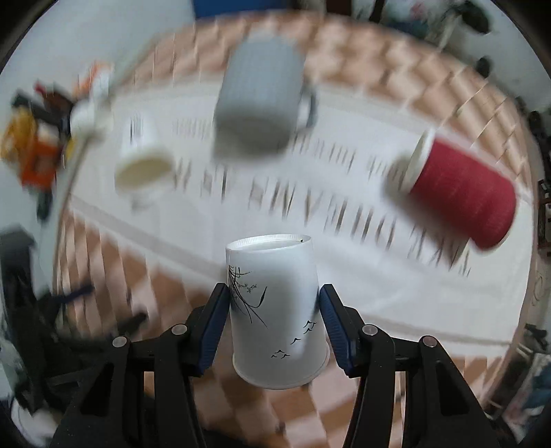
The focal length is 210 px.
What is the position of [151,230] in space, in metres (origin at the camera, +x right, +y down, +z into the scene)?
(-0.181, -0.003, 0.273)

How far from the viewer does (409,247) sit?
209mm

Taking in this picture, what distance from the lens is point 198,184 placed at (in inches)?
10.60

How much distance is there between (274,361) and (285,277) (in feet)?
0.169

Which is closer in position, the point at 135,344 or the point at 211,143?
the point at 135,344

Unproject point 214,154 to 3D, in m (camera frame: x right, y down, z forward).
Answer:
(-0.083, -0.109, 0.271)

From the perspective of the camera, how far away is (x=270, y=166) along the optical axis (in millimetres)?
256

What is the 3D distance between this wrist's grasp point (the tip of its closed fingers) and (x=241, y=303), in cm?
2.7

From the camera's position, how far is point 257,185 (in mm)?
255

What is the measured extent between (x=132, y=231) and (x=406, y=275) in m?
0.389

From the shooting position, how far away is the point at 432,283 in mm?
197

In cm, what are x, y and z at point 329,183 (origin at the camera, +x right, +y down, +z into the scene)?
(6.6, -5.7, 24.0)

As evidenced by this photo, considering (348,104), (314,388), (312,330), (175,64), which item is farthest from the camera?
(175,64)

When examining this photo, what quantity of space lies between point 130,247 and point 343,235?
30.9 centimetres

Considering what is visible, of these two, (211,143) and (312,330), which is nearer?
(312,330)

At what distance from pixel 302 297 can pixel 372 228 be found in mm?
151

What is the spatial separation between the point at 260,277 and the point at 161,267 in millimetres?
217

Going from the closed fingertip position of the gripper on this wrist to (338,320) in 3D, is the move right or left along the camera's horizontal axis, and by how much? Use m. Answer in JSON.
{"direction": "right", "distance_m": 0.028}

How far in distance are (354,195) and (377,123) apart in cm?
12.1

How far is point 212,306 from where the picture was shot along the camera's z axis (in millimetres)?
96

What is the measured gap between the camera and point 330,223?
0.231 metres

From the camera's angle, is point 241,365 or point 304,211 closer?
point 241,365

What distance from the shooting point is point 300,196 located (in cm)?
24.3

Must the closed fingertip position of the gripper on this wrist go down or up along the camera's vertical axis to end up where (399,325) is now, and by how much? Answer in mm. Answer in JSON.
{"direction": "down", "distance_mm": 73}

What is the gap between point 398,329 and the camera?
19.7 cm

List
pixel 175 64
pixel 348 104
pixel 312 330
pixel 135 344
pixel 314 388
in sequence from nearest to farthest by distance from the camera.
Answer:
pixel 135 344, pixel 312 330, pixel 314 388, pixel 348 104, pixel 175 64

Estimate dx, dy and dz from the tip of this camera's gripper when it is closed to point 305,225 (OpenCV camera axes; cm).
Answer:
(3.4, -4.3, 10.7)
